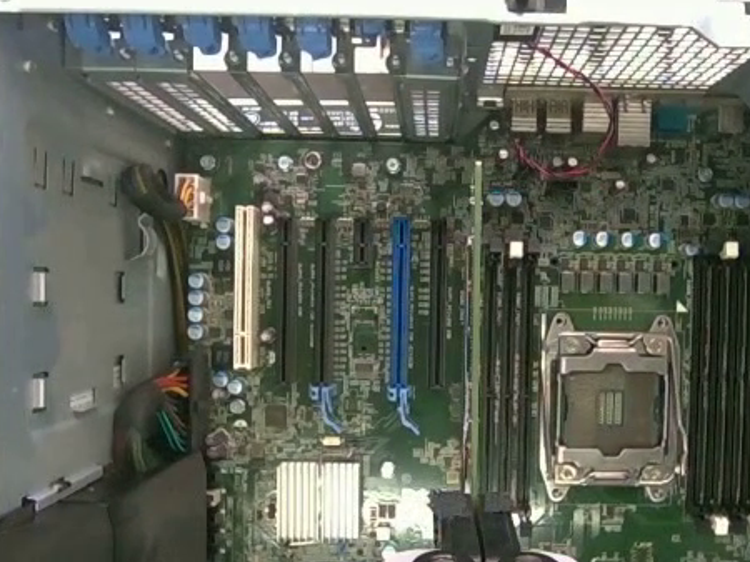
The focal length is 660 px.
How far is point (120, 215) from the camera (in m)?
0.295
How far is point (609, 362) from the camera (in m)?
0.355
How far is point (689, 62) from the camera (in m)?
0.283
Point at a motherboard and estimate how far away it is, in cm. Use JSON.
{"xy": [425, 321], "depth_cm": 35.7}
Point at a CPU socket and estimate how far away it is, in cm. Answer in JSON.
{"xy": [610, 421], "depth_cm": 35.7}
